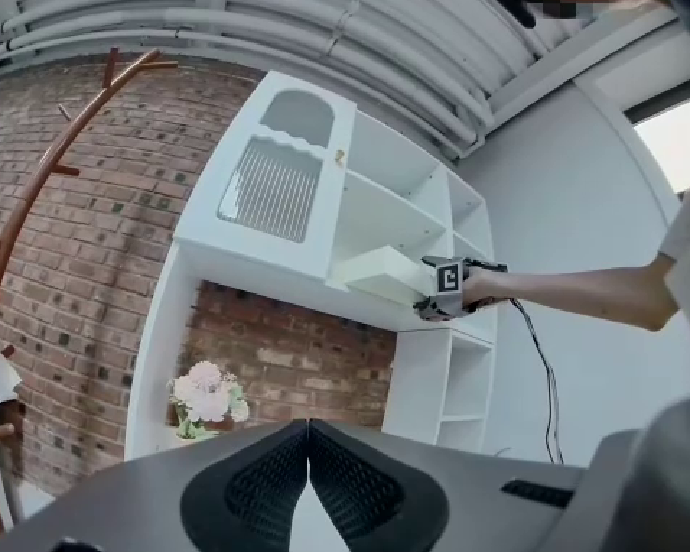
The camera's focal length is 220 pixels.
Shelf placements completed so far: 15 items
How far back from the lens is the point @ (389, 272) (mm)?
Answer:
405 mm
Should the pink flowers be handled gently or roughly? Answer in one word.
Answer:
Gently
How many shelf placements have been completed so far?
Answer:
15 items
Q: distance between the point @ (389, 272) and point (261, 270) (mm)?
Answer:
256 mm
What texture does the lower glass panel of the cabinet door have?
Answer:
Ribbed, with narrow lines
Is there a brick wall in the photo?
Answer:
Yes, there is.
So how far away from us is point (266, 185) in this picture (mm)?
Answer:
447 mm
